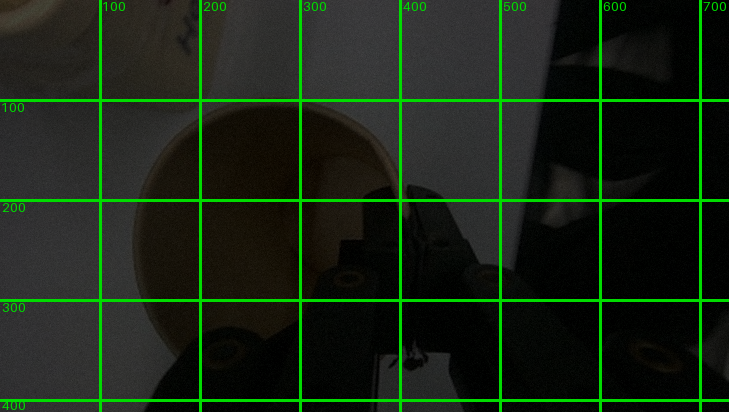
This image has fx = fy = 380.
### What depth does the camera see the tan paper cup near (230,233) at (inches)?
The z-distance from the camera to the tan paper cup near (230,233) is 5.8 inches.

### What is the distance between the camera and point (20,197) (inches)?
The estimated depth of point (20,197) from the camera is 11.5 inches.

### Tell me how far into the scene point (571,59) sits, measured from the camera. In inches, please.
Seen from the camera, point (571,59) lies at a depth of 11.6 inches.

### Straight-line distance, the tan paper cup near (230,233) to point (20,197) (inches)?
Point (20,197) lies at a distance from the tan paper cup near (230,233) of about 10.3 inches.

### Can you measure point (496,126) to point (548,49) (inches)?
Going straight from point (496,126) to point (548,49) covers 2.8 inches.

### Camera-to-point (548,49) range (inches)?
Looking through the camera, point (548,49) is about 11.2 inches away.

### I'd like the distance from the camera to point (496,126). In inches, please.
The z-distance from the camera to point (496,126) is 11.2 inches.

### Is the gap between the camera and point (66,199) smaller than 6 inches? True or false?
False

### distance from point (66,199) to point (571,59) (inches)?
The Euclidean distance from point (66,199) to point (571,59) measures 16.1 inches.

